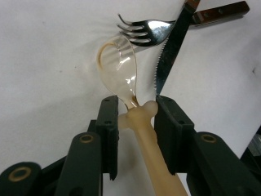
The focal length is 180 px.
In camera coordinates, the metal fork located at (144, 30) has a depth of 6.0 inches.
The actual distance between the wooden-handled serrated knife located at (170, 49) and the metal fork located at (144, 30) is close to 1.1 inches.
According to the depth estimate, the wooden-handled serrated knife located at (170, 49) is 6.0 inches from the camera.
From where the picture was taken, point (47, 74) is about 4.3 inches away.
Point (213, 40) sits 7.6 inches from the camera.
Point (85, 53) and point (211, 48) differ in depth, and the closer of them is point (85, 53).
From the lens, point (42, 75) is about 4.3 inches away.
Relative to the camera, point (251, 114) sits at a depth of 7.5 inches.
